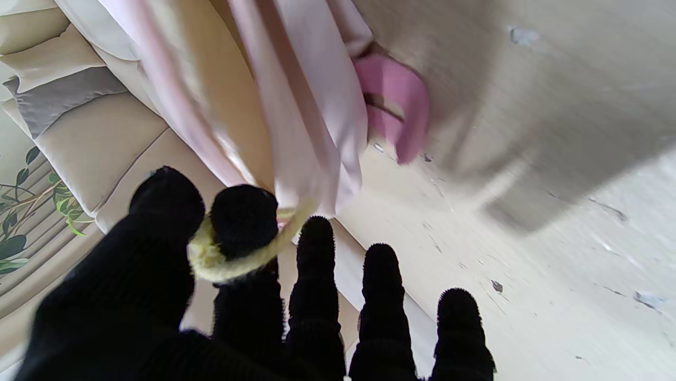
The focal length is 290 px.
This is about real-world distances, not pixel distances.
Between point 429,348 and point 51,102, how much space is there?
83.7 centimetres

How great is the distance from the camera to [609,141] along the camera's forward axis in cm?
8.6

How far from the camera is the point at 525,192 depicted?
0.126 m

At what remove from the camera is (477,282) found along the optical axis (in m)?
0.230

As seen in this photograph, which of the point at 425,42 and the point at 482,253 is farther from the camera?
the point at 482,253

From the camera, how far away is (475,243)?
7.52 inches

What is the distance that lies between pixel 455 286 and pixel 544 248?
0.496 feet

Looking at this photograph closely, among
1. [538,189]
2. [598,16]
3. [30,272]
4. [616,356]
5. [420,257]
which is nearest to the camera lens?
[598,16]

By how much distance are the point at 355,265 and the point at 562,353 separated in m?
0.288

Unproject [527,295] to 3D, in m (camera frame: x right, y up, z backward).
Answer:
(0.129, -0.062, -0.180)

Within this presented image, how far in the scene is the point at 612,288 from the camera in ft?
0.401

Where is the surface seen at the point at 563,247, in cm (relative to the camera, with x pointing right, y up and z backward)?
(10.9, -2.3, -13.0)

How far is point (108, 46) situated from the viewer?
71.3 cm

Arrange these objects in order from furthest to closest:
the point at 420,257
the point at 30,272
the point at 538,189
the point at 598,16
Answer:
the point at 30,272 > the point at 420,257 > the point at 538,189 > the point at 598,16

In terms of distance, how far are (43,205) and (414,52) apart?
27.50 inches

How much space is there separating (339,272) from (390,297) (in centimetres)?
34.2

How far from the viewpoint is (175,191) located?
0.078 metres

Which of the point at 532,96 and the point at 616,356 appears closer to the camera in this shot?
the point at 532,96

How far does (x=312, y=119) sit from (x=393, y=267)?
0.273ft

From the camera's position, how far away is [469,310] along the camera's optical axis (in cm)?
12.0

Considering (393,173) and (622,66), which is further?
(393,173)

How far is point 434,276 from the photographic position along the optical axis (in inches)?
12.11

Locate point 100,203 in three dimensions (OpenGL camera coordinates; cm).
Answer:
(-39.1, -1.4, -50.2)
